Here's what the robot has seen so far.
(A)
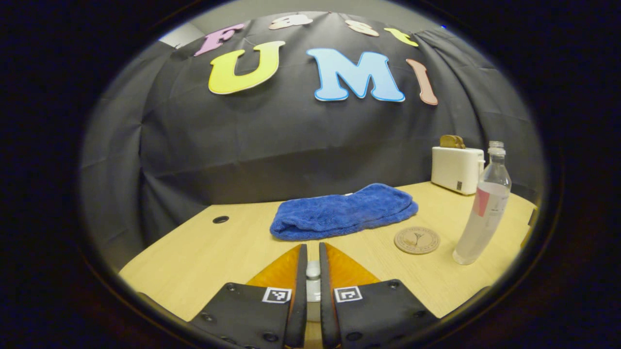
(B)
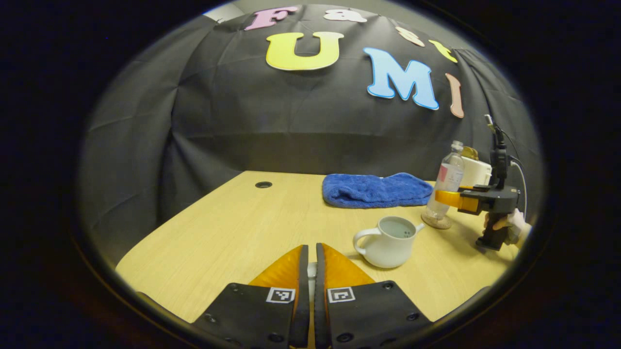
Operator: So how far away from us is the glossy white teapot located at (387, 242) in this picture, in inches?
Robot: 7.1 inches
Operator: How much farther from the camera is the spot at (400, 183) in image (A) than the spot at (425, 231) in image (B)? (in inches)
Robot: 12.8 inches
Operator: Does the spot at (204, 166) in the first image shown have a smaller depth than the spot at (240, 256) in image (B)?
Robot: no
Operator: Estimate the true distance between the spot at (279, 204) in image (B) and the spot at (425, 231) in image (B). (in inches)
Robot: 14.8 inches
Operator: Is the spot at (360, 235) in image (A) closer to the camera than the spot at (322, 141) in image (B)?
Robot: yes
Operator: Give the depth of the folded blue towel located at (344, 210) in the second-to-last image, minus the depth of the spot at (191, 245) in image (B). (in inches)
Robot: 6.4 inches
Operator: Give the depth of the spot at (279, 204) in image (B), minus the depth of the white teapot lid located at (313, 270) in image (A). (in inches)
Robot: 12.1 inches
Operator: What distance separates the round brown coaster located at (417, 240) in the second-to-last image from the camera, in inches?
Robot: 8.9 inches
